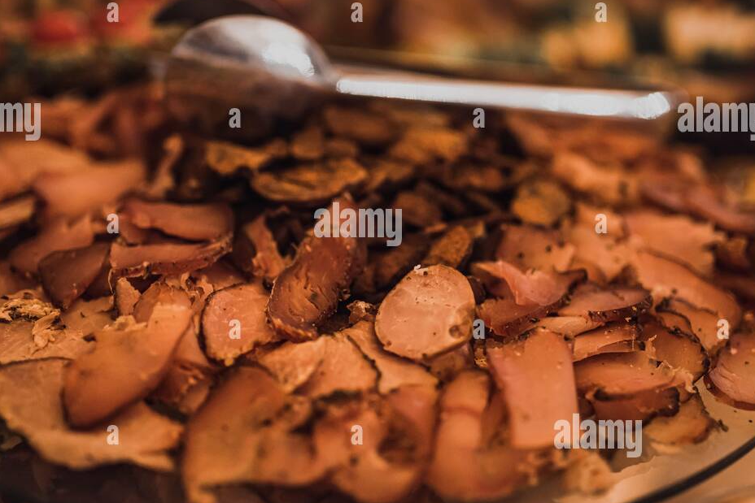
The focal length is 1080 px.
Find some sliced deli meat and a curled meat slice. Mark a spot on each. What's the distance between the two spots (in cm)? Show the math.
Sliced deli meat: at (314, 282), depth ≈ 36.2 cm
Curled meat slice: at (68, 444), depth ≈ 31.4 cm
Offset across the image ≈ 8.3 cm
Depth offset = 36.2 − 31.4 = 4.8 cm
Straight-line distance = √(offset across the image² + depth offset²) = √(8.3² + 4.8²) = 9.6 cm
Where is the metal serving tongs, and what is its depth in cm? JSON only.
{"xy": [304, 72], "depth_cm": 43.4}
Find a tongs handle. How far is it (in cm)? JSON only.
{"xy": [504, 93], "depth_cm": 45.0}
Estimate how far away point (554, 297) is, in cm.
36.2
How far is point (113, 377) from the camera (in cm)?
32.8
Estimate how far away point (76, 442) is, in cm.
31.4
